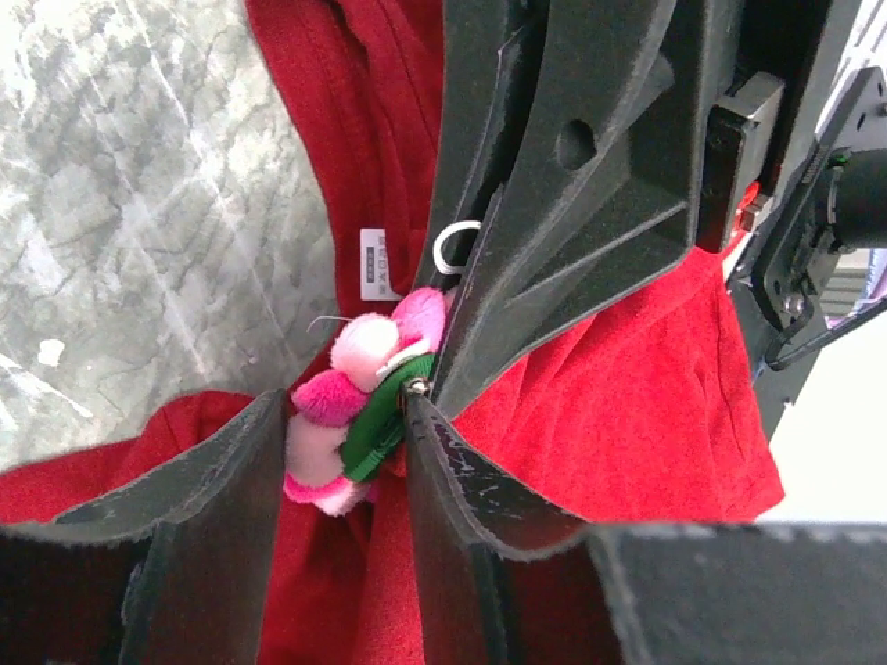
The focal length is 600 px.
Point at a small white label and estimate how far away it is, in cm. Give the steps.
Location: (380, 265)
Endpoints: (378, 228), (380, 300)
Apparent size = √((380 - 378)² + (300 - 228)²) = 72 px
Actual size ≈ 2.5 cm
Distance = focal length · actual size / apparent size = 600 · 2.5 / 72 = 20.8 cm
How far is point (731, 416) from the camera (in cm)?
35.1
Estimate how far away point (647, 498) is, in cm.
32.0
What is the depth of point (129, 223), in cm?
17.4
